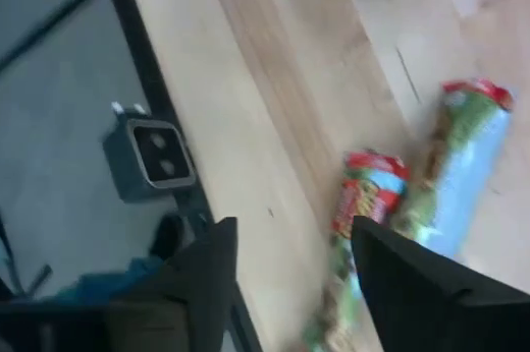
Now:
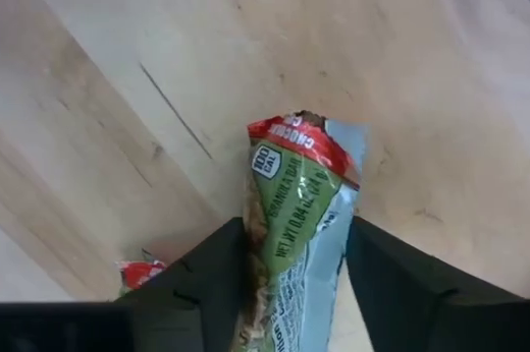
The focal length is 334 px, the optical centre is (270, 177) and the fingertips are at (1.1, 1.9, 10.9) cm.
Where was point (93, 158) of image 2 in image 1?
[349, 93]
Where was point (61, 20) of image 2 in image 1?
[360, 20]
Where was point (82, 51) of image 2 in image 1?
[366, 37]
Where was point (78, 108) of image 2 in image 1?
[352, 65]
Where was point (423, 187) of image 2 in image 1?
out of view
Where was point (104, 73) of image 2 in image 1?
[374, 50]
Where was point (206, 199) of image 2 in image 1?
[407, 126]
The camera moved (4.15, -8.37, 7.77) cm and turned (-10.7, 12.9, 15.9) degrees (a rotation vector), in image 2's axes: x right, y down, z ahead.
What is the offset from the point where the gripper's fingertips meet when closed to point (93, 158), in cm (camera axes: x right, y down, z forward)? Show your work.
In image 1: (349, 93)
Lens distortion: small
Without the rotation = (349, 93) rotated by (10.7, -12.9, -15.9) degrees = (240, 16)
Parallax in x = 240 − 93 = 147 px
Pixels from centre = 240 − 270 = -30 px
Depth = (focal length × move right − pixels from centre × move ahead) / parallax = (334 × 4.15 − (-30) × 7.77) / 147 = (1386.1 − (-233.1)) / 147 = 1619.2 / 147 = 11.0 cm
Right of the camera = (x − centre x) × depth / focal length = (93 − 270) × 11.0 / 334 = -5.8 cm
Down from the camera = (y − centre y) × depth / focal length = (158 − 177) × 11.0 / 334 = -0.6 cm
From the fingertips = (right, down, depth) − fingertips = (-5.8, -0.6, 11.0) − (1.1, 1.9, 10.9) = (-6.9, -2.5, 0.1) cm
Between the fingers? no
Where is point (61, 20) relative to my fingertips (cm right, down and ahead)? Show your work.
In image 1: (360, 20)
Lens distortion: small
Without the rotation = (360, 20) rotated by (10.7, -12.9, -15.9) degrees = (230, -70)
Parallax in x = 230 − 61 = 169 px
Pixels from centre = 230 − 270 = -40 px
Depth = (focal length × move right − pixels from centre × move ahead) / parallax = (334 × 4.15 − (-40) × 7.77) / 169 = (1386.1 − (-310.8)) / 169 = 1696.9 / 169 = 10.0 cm
Right of the camera = (x − centre x) × depth / focal length = (61 − 270) × 10.0 / 334 = -6.3 cm
Down from the camera = (y − centre y) × depth / focal length = (20 − 177) × 10.0 / 334 = -4.7 cm
From the fingertips = (right, down, depth) − fingertips = (-6.3, -4.7, 10.0) − (1.1, 1.9, 10.9) = (-7.4, -6.6, -0.9) cm
Between the fingers? no
